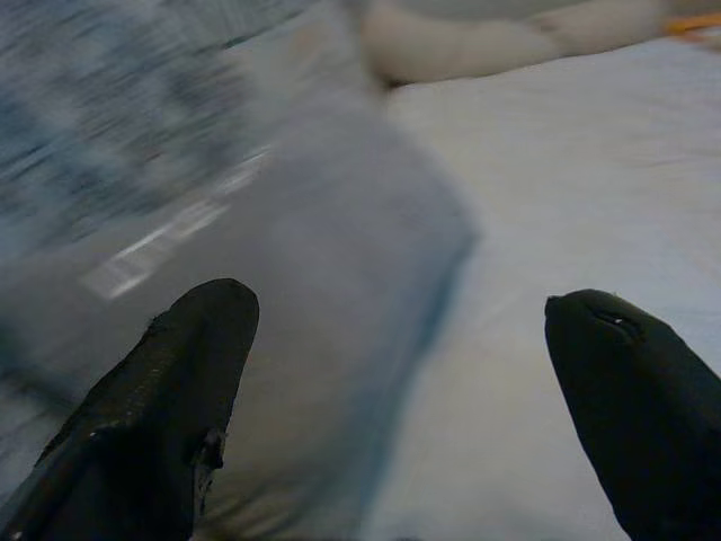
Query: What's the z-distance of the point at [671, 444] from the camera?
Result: 63 millimetres
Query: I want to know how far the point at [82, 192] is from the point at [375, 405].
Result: 248 millimetres
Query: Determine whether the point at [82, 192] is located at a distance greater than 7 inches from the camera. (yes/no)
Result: yes
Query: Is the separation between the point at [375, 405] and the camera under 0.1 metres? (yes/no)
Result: no
